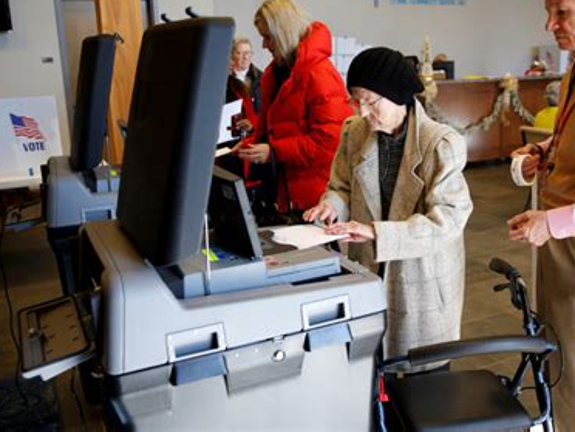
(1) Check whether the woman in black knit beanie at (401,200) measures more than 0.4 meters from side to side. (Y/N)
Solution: Y
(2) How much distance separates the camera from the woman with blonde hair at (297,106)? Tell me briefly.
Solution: 3.67 meters from the camera.
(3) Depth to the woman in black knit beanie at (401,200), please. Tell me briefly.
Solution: The depth is 2.71 meters.
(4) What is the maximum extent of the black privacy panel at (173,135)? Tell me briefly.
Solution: 0.50 meters, roughly.
